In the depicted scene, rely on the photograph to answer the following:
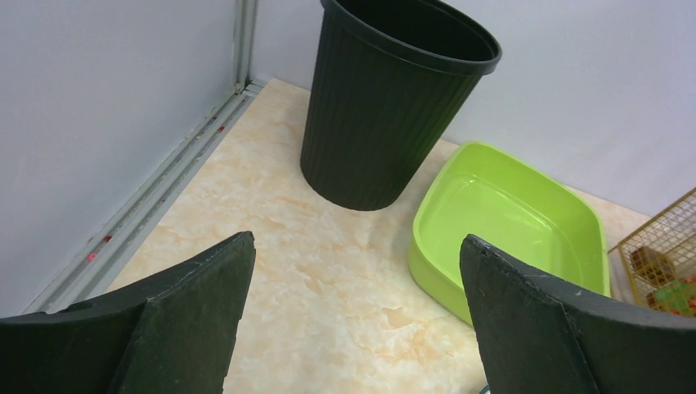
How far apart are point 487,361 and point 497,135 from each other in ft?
2.39

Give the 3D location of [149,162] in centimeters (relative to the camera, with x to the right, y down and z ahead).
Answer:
(-31.0, -5.3, 53.6)

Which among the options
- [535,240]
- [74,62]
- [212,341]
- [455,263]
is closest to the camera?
[212,341]

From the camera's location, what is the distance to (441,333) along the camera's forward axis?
17.92 inches

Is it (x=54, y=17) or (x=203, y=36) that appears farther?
(x=203, y=36)

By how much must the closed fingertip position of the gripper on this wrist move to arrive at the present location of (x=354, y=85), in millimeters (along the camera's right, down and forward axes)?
(0, -149, 264)

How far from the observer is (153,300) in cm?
7.9

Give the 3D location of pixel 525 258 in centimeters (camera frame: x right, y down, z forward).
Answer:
(29.1, 10.3, 59.7)

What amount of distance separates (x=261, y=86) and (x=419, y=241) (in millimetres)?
502

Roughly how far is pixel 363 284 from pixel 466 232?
8.90 inches

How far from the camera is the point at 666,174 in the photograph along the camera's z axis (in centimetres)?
76.0

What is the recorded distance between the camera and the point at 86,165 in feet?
1.33

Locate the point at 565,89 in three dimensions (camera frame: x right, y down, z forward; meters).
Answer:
(0.409, -0.209, 0.680)

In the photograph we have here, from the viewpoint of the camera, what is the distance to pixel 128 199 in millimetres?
509

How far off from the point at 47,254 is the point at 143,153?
17.9cm

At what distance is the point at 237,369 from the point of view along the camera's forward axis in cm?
35.8

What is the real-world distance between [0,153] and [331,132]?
327 millimetres

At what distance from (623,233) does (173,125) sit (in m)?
0.91

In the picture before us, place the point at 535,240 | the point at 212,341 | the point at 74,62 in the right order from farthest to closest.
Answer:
the point at 535,240, the point at 74,62, the point at 212,341

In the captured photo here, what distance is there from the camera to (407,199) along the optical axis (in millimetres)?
617

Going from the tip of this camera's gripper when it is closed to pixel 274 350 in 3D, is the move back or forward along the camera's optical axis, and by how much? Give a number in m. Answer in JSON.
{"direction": "forward", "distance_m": 0.232}

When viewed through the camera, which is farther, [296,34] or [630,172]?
[630,172]

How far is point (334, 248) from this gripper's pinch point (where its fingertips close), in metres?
0.35

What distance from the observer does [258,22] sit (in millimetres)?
694

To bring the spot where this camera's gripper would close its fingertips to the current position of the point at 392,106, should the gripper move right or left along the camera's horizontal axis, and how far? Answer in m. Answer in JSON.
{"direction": "right", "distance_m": 0.045}

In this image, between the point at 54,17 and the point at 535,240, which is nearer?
the point at 54,17

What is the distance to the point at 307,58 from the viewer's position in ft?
2.38
